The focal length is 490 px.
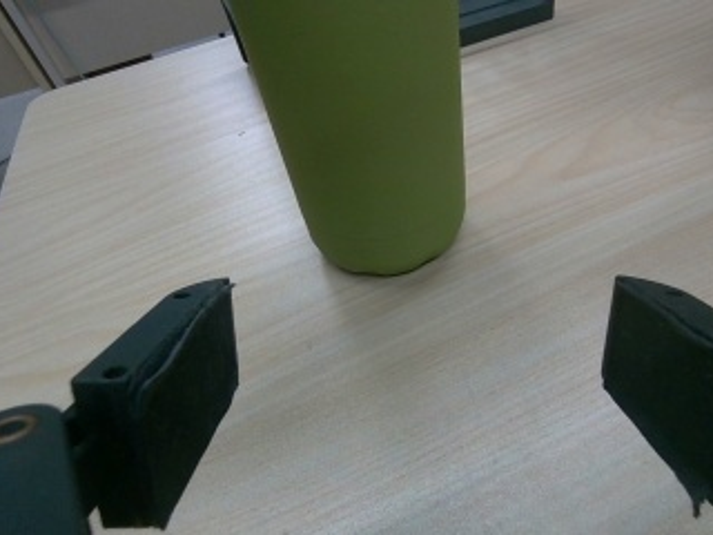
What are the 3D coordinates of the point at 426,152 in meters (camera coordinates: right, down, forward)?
(0.025, -0.040, 0.167)

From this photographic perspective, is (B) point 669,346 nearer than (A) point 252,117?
Yes

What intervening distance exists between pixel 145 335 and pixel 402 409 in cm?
10.0

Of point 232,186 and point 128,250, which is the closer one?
point 128,250

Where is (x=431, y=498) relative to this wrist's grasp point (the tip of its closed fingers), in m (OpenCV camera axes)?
(0.006, 0.058, 0.024)

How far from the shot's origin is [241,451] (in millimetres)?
159

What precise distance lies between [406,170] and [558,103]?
6.31 inches

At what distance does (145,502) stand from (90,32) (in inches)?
65.13

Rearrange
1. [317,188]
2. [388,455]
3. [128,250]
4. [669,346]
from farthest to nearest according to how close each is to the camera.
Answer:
[128,250] > [317,188] > [388,455] > [669,346]

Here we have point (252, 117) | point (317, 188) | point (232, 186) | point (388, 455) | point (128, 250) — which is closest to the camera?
point (388, 455)

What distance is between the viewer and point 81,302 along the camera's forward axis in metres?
0.229

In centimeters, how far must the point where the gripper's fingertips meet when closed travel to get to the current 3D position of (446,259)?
9.4

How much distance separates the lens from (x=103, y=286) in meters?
0.234

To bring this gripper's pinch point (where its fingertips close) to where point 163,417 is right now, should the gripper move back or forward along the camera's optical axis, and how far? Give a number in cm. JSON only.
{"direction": "back", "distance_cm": 4.0}

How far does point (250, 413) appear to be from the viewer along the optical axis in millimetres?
169

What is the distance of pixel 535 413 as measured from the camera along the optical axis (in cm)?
14.9

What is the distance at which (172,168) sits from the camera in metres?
0.304

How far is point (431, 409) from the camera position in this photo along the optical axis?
157mm

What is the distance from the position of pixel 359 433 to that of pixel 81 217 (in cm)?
21.8

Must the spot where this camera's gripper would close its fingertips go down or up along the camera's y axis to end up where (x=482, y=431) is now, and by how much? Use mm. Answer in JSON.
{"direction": "down", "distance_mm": 43}

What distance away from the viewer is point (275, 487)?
0.149 meters

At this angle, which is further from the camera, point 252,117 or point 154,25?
point 154,25

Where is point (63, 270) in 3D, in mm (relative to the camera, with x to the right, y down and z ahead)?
(-146, 2, 249)

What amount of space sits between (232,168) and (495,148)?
0.152 metres

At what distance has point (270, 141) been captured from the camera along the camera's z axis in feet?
1.001

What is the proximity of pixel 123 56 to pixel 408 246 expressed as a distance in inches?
62.28

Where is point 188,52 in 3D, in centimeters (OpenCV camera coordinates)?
(-15.7, -20.1, 46.0)
